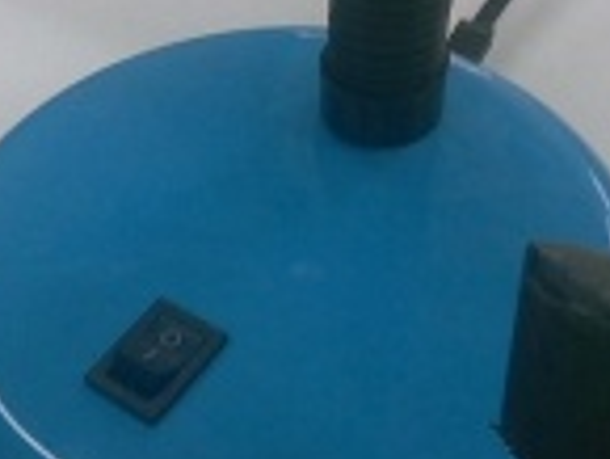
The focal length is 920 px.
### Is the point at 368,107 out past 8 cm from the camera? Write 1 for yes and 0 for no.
1

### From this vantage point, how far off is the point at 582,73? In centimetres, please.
The point at 582,73 sits about 23.9 cm away.

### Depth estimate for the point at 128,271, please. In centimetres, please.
The depth is 16.5 cm.

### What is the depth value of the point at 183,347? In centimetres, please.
Close to 15.4 cm.

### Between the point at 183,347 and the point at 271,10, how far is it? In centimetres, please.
I get 12.8 cm.

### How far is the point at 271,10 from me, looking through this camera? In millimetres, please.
Approximately 255 mm.

